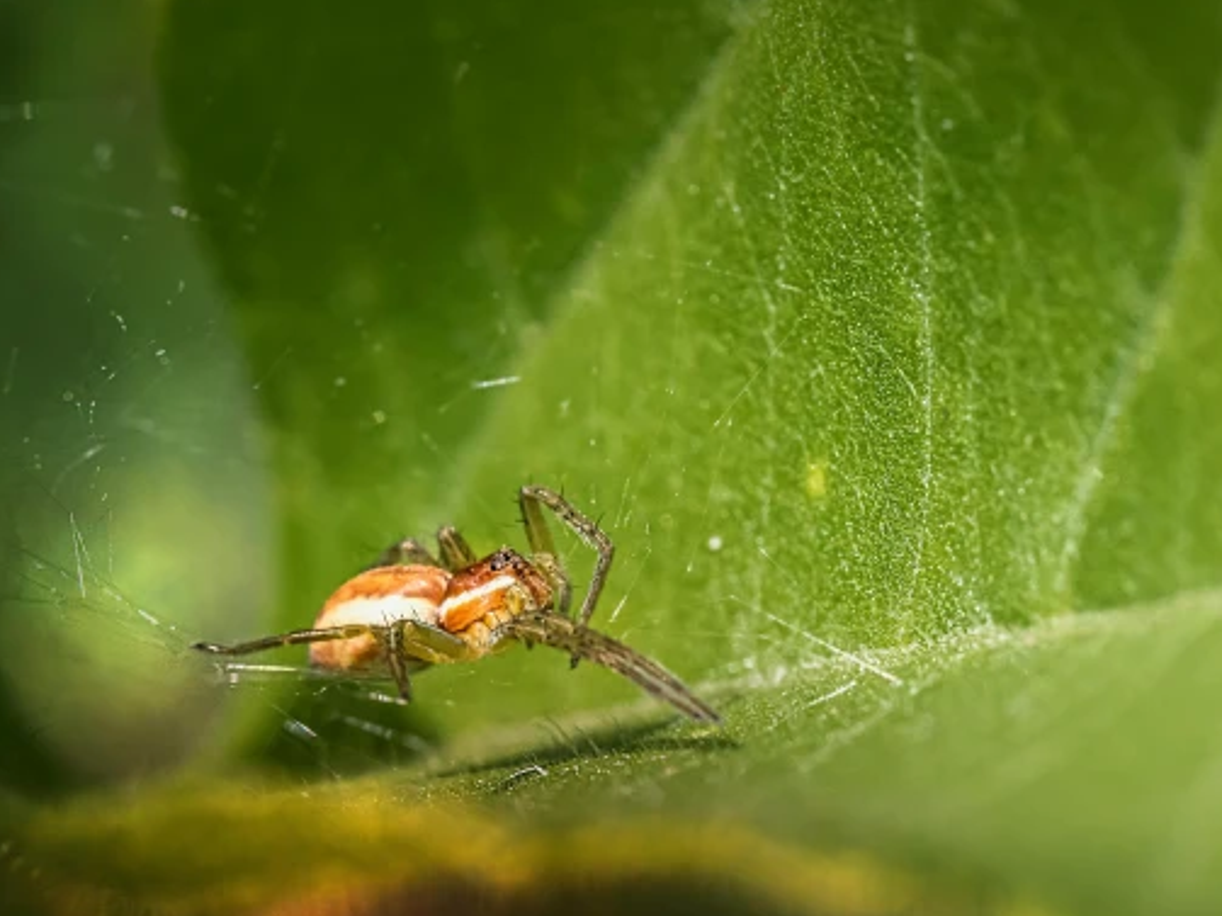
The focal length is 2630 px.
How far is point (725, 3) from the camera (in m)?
0.051
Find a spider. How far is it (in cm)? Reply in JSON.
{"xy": [472, 608], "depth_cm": 6.5}
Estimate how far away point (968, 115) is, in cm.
5.0
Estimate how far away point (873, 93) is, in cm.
4.9
